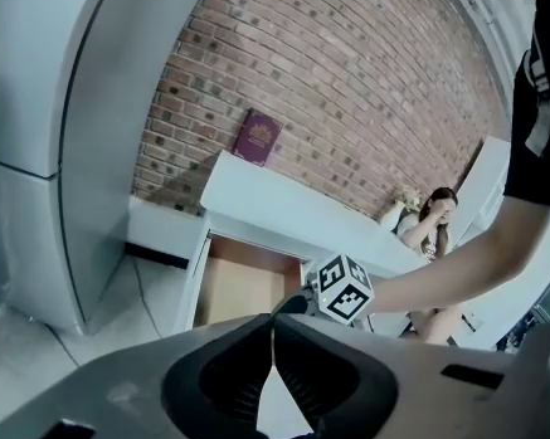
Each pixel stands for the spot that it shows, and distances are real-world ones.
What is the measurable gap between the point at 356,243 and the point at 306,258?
208 mm

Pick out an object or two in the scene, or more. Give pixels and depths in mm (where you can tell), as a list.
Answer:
- drawer (235, 291): 512 mm
- tall grey cabinet (64, 89)
- brick wall (340, 66): 729 mm

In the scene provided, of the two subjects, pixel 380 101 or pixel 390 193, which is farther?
pixel 390 193

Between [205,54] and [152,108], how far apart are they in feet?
1.035

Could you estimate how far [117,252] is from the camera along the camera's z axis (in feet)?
2.530

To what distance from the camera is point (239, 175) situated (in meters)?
0.595

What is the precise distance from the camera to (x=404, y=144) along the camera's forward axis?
39.29 inches

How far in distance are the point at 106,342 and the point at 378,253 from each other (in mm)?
1112

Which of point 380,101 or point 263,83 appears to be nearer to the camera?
point 263,83

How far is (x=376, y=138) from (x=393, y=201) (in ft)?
1.570

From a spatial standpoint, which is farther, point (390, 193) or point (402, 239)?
point (390, 193)

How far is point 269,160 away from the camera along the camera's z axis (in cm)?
90.0

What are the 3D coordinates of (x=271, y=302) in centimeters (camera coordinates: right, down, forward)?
(-1.0, 24.9, 54.2)

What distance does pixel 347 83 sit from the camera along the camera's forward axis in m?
0.777

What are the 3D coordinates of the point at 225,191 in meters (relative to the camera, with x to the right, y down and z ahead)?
(-0.111, -0.063, 0.422)

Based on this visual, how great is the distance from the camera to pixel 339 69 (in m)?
0.738

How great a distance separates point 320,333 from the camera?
73mm

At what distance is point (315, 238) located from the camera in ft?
1.504
